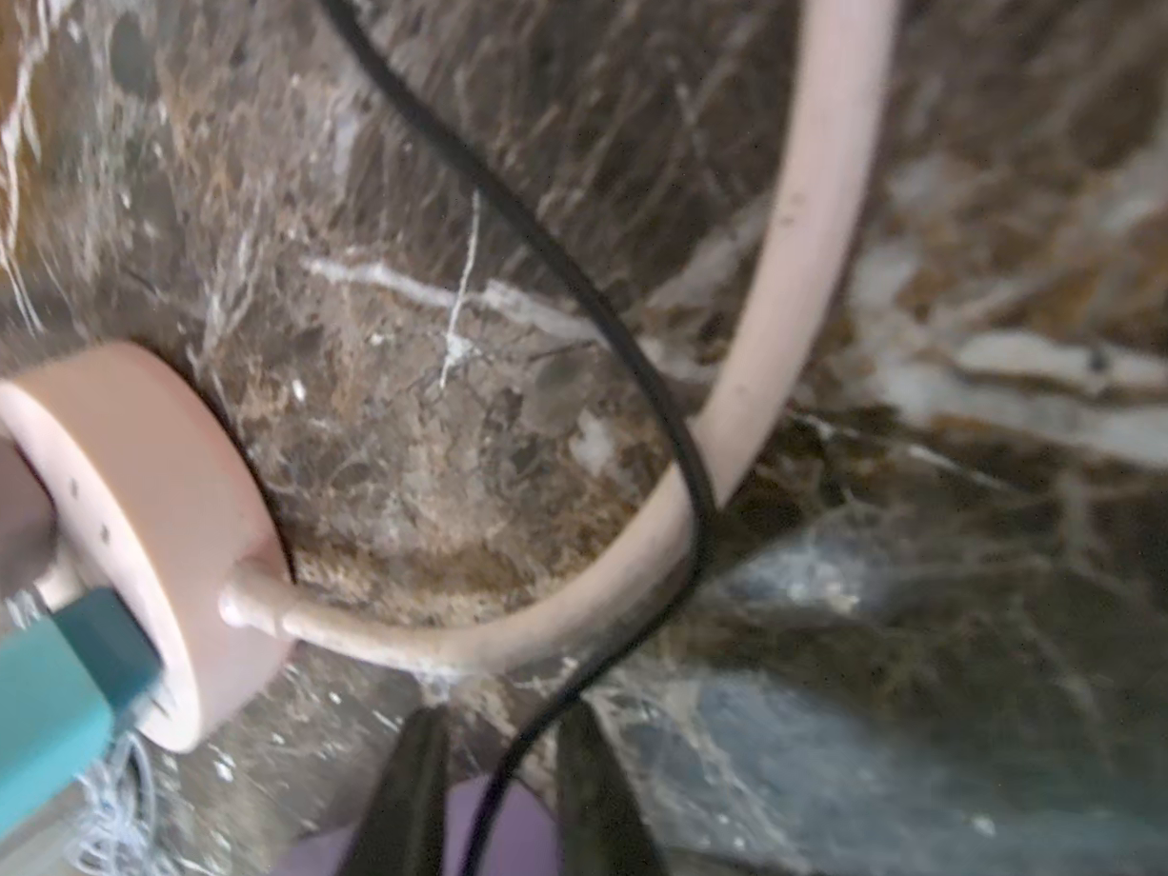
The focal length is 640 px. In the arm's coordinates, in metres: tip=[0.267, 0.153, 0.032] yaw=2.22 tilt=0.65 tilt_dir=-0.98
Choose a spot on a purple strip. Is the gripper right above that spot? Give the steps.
Purple strip: pixel (521, 850)
Spot straight below the gripper: (567, 641)
Error right in the image ≈ -0.003 m
Error up in the image ≈ -0.047 m
Image right, in the arm's axes = (cos(yaw), sin(yaw)) = (cos(2.22), sin(2.22)) = (-0.605, 0.797)
Image up, in the arm's axes = (-sin(yaw), cos(yaw)) = (-0.797, -0.605)
Move = error right * image right + error up * image up = -0.003 * (-0.605, 0.797) + (-0.047) * (-0.797, -0.605) = (0.039, 0.026) m
New position = tip + move = (0.267, 0.153) + (0.039, 0.026) = (0.306, 0.179) m
Distance to move = sqrt(0.039^2 + 0.026^2) = 0.047 m
Lined up (within 0.02 m)? 0.047 >= 0.02, so no
